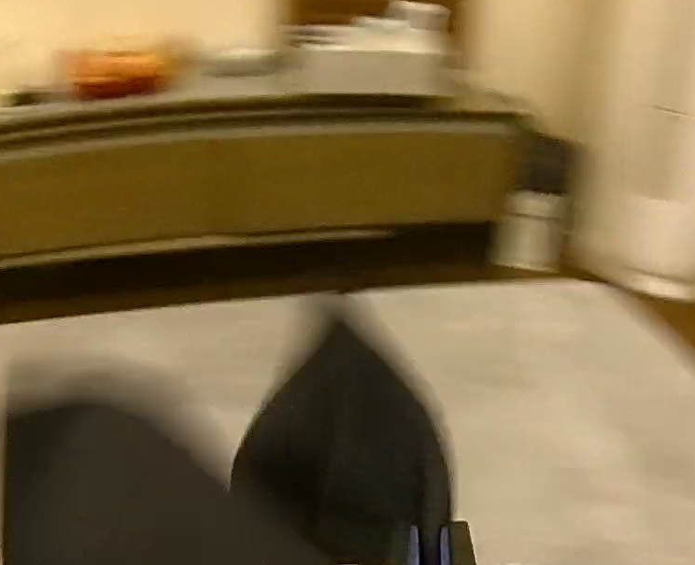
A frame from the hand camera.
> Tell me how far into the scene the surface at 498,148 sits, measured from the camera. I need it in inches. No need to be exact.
53in
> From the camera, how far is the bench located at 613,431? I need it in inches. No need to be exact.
13in
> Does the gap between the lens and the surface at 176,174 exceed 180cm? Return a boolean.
False
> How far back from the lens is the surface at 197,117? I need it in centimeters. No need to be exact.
123cm
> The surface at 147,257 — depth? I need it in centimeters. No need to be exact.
144cm
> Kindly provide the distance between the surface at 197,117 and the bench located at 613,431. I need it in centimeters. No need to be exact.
106cm
